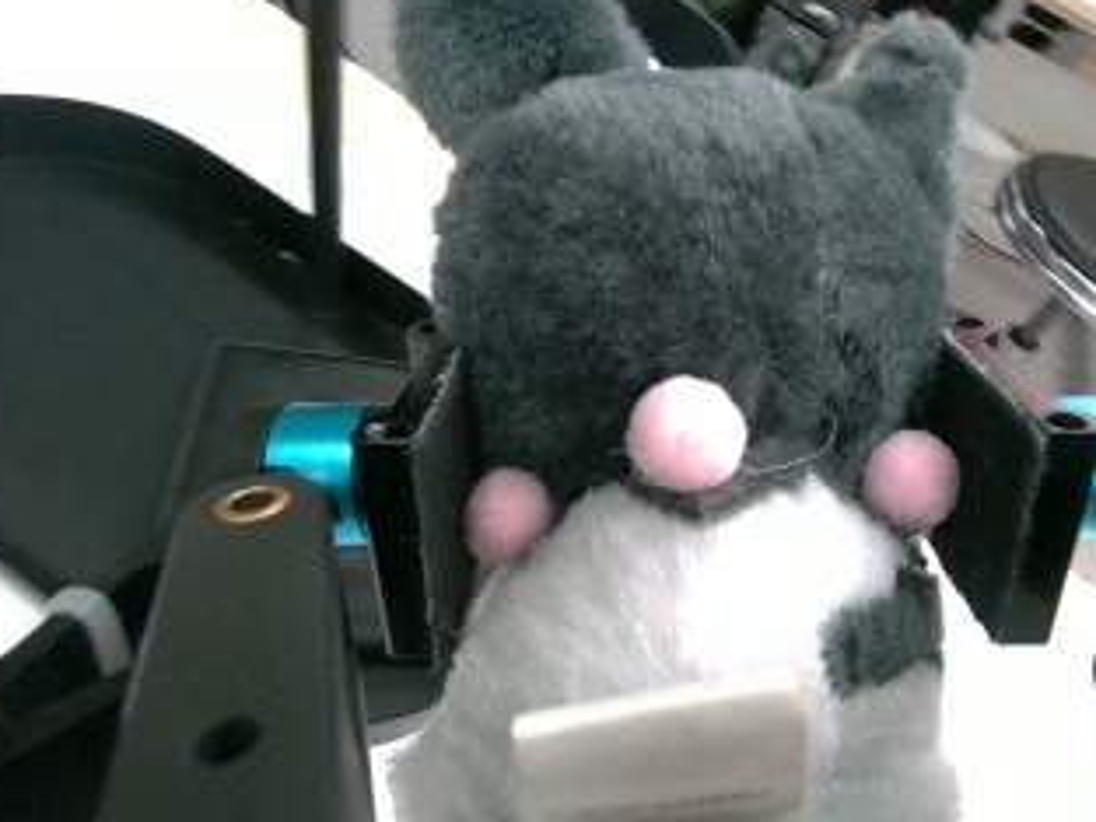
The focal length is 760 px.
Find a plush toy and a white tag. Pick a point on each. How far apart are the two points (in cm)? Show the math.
Plush toy: at (698, 215), depth: about 8.4 cm
White tag: at (691, 750), depth: about 6.4 cm
Gap in the image plane: about 5.0 cm
Depth gap = 8.4 - 6.4 = 2.0 cm
Distance = sqrt(gap in the image plane^2 + depth gap^2) = sqrt(5.0^2 + 2.0^2) = 5.4 cm
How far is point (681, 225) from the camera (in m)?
0.084
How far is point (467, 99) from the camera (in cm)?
9.8
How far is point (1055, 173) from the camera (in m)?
0.878
